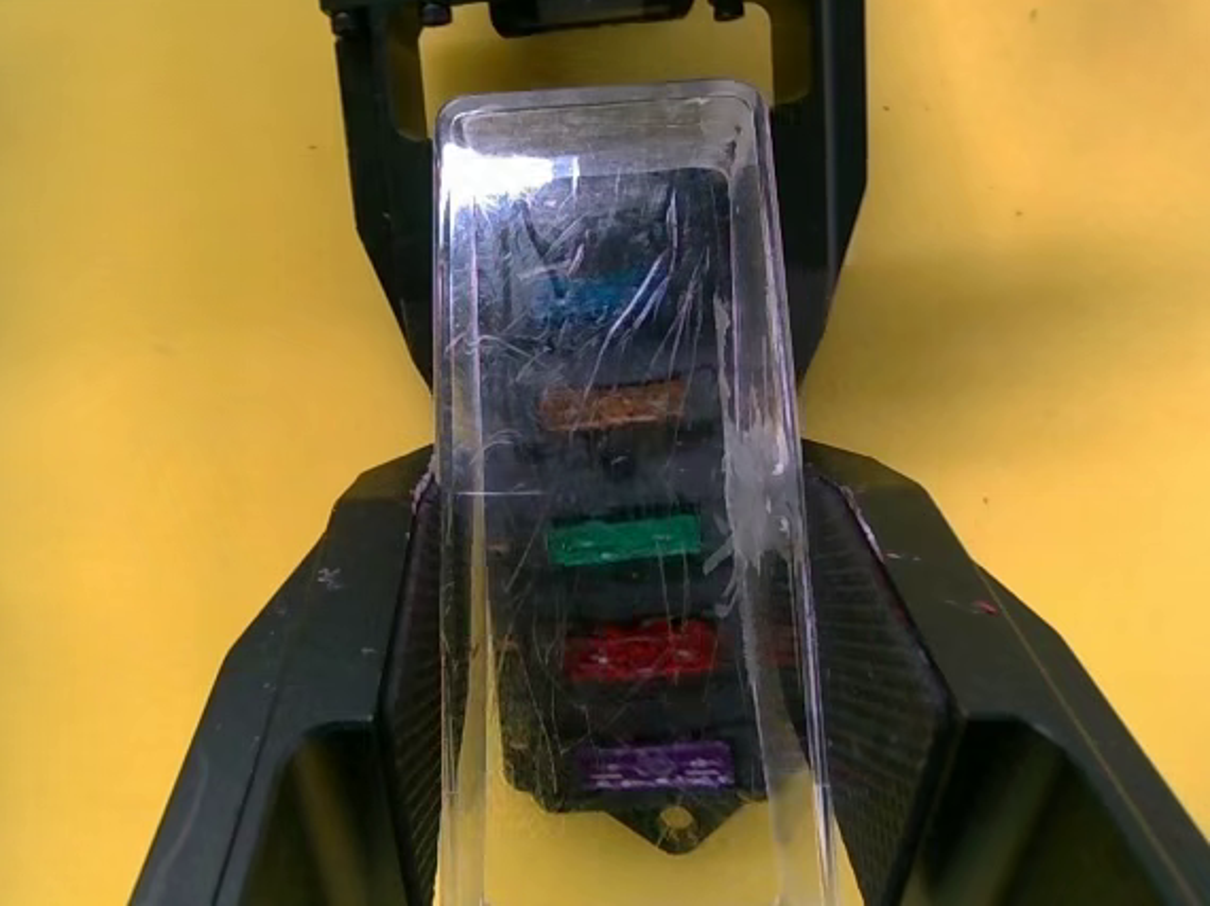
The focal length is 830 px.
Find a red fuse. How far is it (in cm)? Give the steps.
Position in the image: (654, 650)
Opposite edges: (564, 656), (717, 645)
Apparent span = √((717 − 564)² + (656 − 645)²) = 153 px
True span ≈ 1.7 cm
Depth = focal length × true span ÷ apparent span = 830 × 1.7 ÷ 153 = 9.2 cm
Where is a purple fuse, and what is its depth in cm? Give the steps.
Position in the image: (669, 767)
Opposite edges: (578, 768), (731, 764)
Apparent span = √((731 − 578)² + (768 − 764)²) = 153 px
True span ≈ 1.6 cm
Depth = focal length × true span ÷ apparent span = 830 × 1.6 ÷ 153 = 8.7 cm
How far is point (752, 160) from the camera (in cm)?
9.7
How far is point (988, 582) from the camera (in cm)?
6.6
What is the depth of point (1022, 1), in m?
0.14
